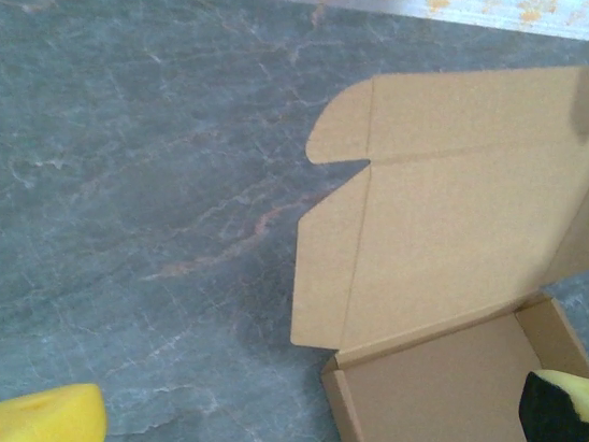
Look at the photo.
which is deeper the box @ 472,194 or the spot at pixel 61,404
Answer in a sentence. Comparing the box @ 472,194 with the spot at pixel 61,404, the object at greater depth is the box @ 472,194.
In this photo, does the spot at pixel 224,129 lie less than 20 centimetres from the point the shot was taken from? No.
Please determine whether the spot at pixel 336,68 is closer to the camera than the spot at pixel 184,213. No.
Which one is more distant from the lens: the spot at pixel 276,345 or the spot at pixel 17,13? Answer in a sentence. When the spot at pixel 276,345 and the spot at pixel 17,13 are compared by camera distance, the farther is the spot at pixel 17,13.
